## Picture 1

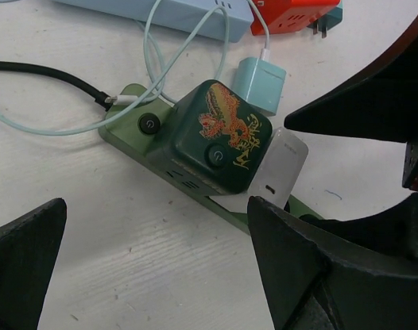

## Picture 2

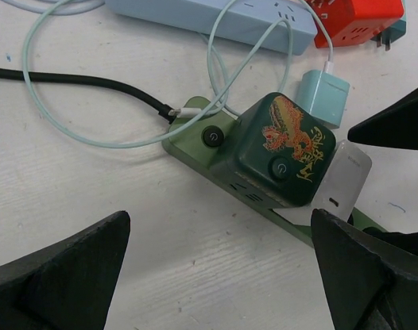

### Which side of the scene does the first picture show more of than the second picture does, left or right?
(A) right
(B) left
A

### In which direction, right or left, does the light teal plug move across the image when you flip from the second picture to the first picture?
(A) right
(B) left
B

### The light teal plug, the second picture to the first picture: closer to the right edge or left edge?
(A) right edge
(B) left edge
B

